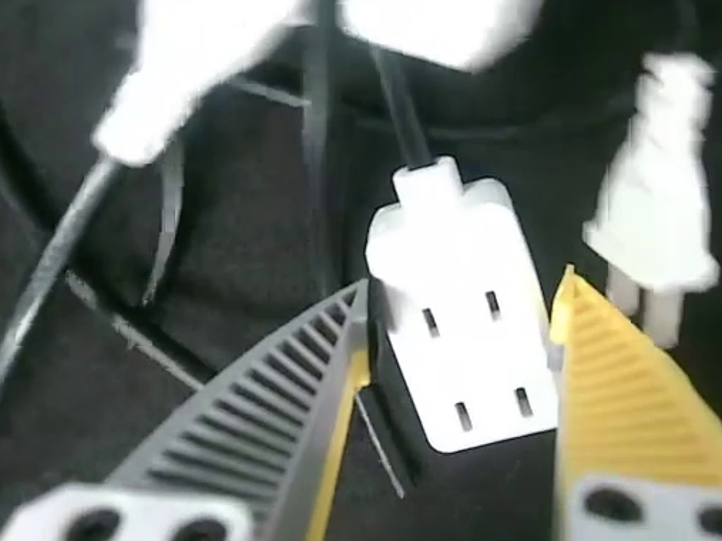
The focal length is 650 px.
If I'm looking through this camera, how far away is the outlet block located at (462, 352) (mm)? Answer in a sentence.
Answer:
The z-distance from the camera to the outlet block located at (462, 352) is 124 mm.
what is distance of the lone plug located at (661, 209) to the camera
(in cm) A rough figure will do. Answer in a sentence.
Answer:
The range from the camera to the lone plug located at (661, 209) is 11 cm.
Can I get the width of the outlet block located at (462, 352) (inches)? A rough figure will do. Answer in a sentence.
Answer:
The outlet block located at (462, 352) is approximately 1 in in width.
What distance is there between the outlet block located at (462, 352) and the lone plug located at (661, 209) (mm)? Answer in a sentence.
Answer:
The actual distance between the outlet block located at (462, 352) and the lone plug located at (661, 209) is close to 45 mm.
